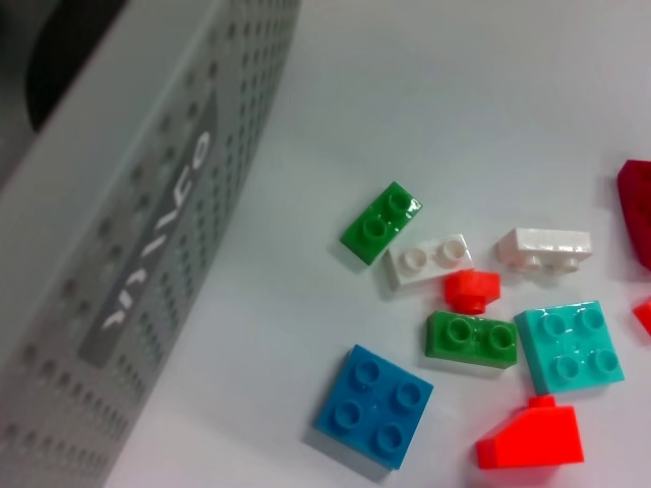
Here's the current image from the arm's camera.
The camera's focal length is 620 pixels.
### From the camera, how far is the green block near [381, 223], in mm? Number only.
233

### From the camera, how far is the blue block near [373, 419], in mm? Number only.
208

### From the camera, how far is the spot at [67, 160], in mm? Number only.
70

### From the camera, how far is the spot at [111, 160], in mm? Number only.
71

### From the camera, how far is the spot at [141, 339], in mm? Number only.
149

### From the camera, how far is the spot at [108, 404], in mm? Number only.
144

